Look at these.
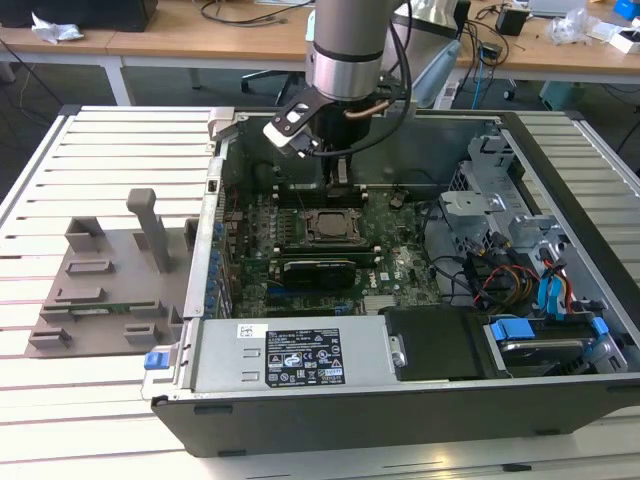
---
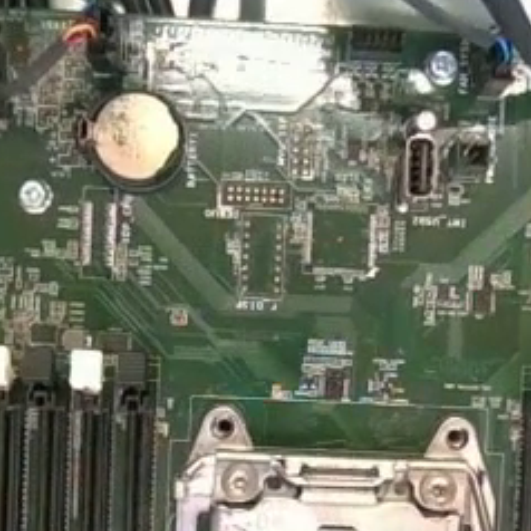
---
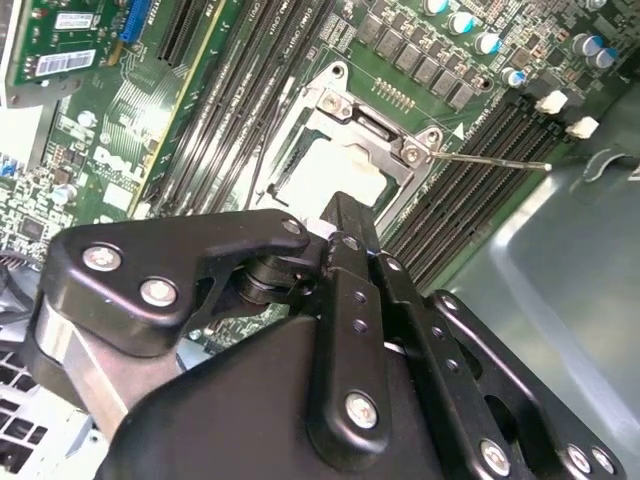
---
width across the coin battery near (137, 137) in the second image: 2.1 centimeters.
